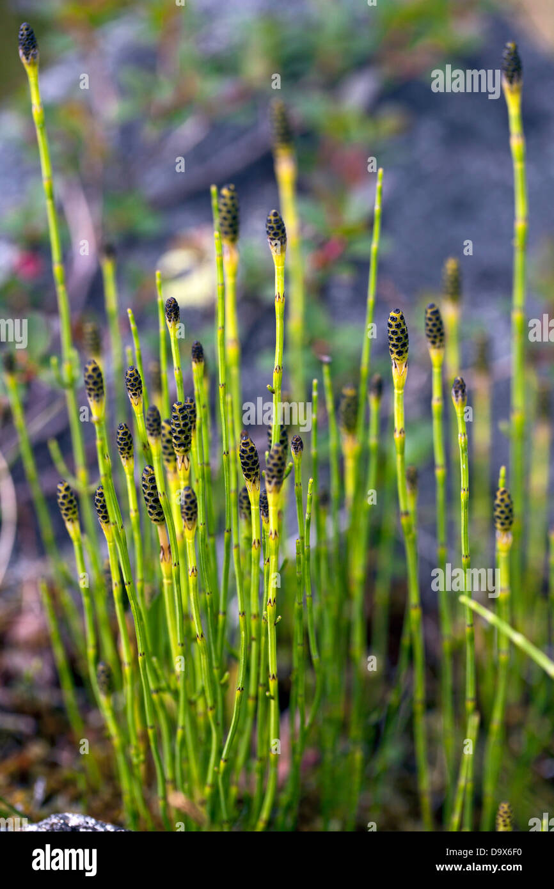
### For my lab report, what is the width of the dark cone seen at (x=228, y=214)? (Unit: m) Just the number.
0.007

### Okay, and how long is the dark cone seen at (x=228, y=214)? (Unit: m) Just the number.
0.022

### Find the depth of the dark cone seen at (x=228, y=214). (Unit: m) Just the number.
0.452

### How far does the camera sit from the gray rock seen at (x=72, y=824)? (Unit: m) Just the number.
0.429

